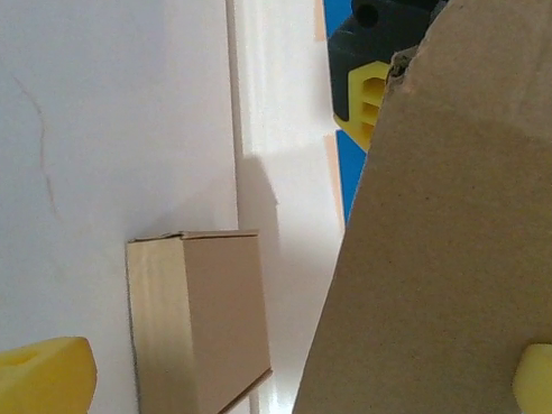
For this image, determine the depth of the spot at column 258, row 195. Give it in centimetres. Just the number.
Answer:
60.4
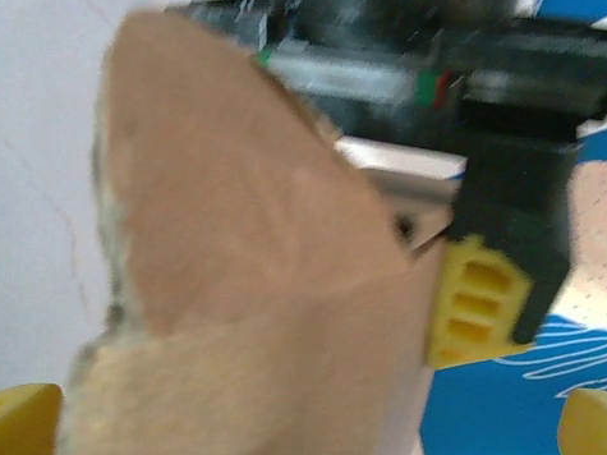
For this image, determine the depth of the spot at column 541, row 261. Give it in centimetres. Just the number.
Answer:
10.2
